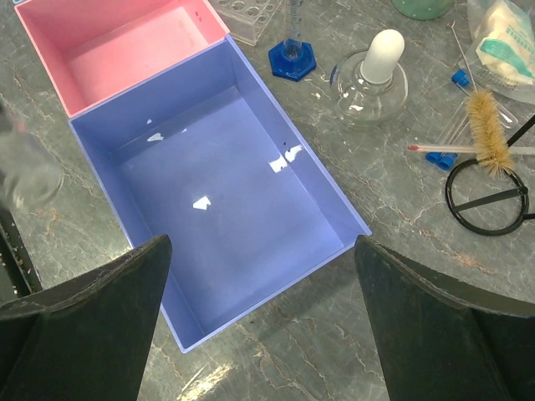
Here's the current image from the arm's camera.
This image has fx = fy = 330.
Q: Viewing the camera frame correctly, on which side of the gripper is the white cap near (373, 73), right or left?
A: right
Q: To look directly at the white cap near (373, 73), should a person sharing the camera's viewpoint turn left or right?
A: right
